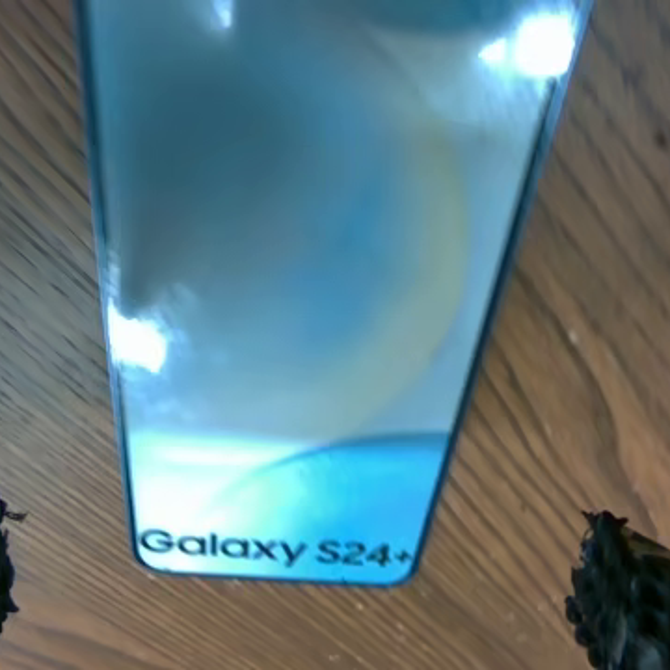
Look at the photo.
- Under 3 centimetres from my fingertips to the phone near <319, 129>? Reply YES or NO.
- NO
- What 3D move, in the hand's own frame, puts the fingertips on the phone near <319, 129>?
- right 0.4 centimetres / up 5.9 centimetres / forward 3.4 centimetres
